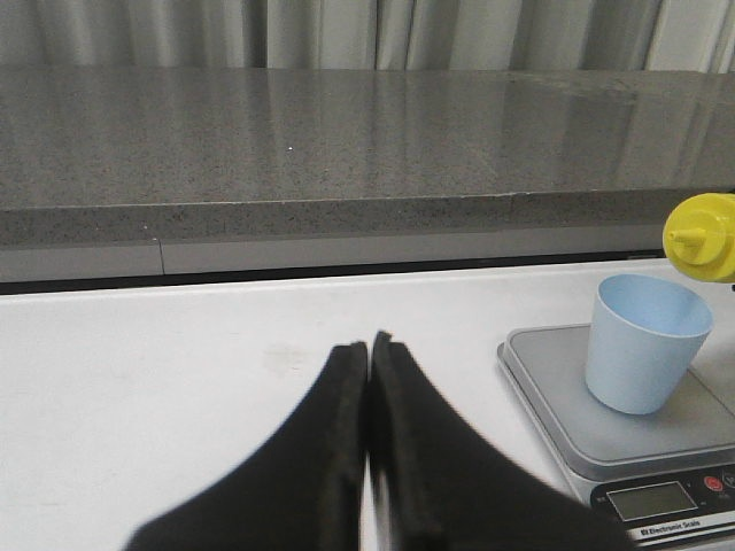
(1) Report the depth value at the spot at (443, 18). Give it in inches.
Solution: About 45.1 in.
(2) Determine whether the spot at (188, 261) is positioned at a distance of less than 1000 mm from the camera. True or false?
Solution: True.
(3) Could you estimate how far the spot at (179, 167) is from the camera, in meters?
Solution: I'd estimate 0.637 m.
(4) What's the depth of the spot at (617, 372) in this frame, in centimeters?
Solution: I'd say 40.1 cm.
